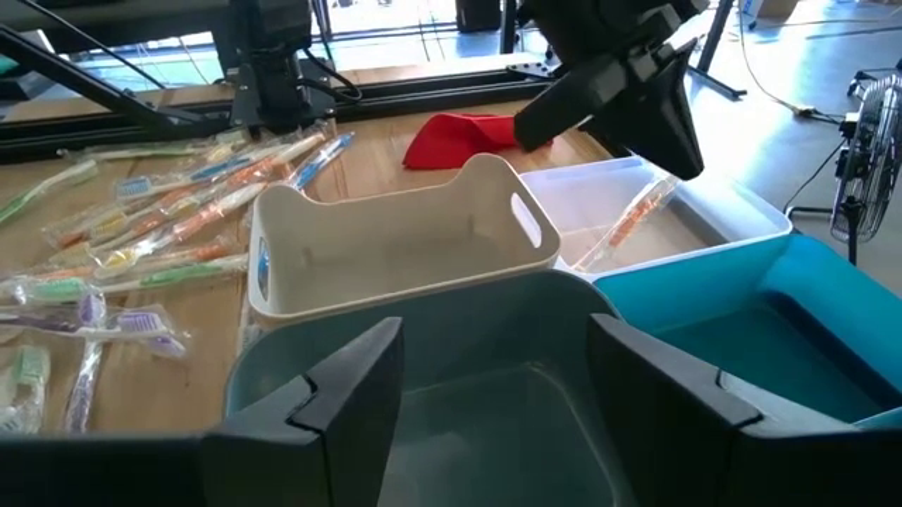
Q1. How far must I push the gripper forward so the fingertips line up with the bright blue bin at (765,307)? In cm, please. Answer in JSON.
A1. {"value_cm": 21.6}

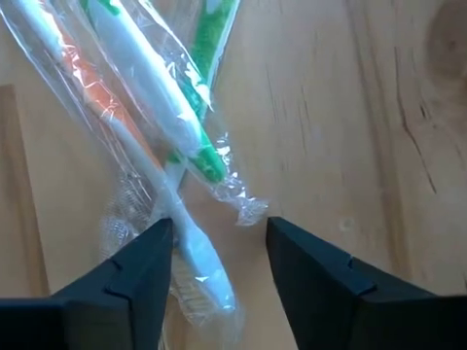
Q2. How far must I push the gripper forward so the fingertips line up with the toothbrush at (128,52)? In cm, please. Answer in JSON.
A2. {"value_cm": 1.7}

